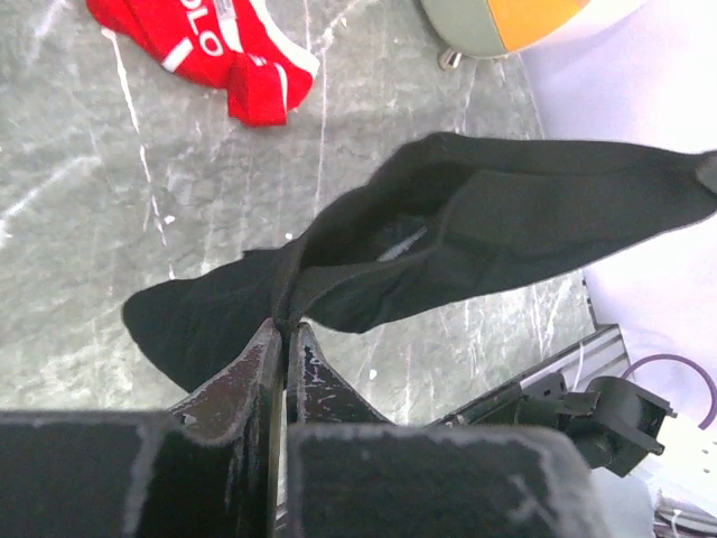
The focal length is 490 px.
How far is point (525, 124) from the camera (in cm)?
70.5
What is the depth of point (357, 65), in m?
0.540
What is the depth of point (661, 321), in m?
0.697
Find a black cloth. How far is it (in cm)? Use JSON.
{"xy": [522, 207], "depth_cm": 24.8}
